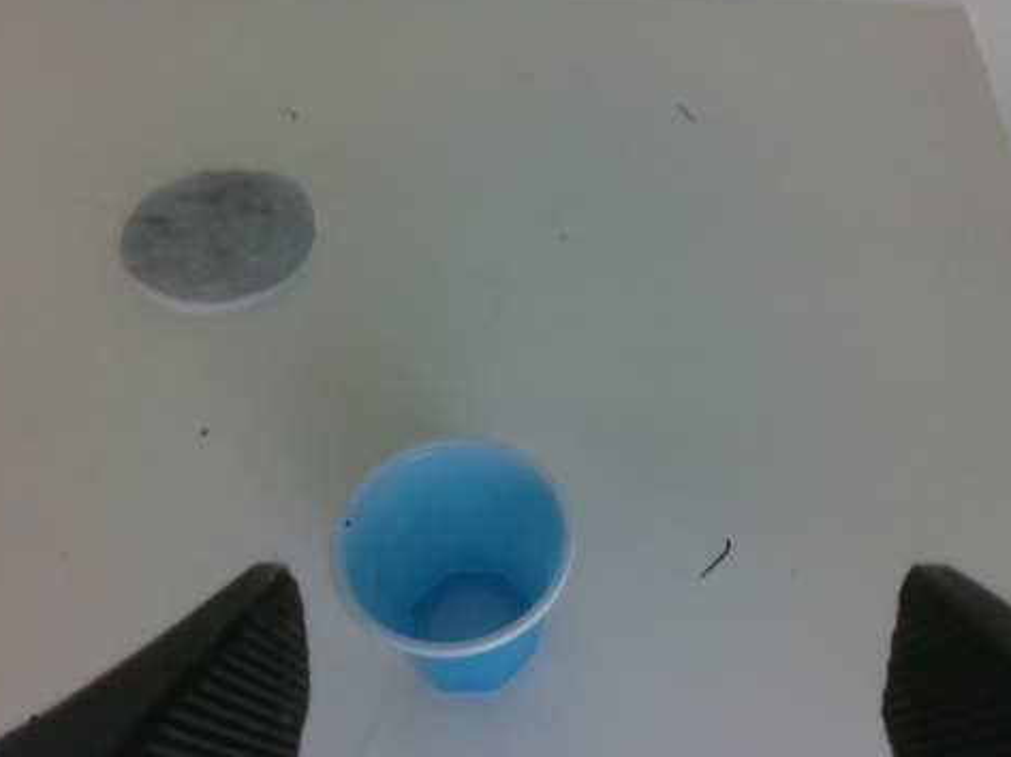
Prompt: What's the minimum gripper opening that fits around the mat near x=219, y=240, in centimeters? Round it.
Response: 9

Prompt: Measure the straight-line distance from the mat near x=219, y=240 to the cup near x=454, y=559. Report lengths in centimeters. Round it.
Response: 21

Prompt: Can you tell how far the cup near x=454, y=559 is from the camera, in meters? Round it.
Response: 0.34

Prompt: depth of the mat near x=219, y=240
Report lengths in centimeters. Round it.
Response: 45

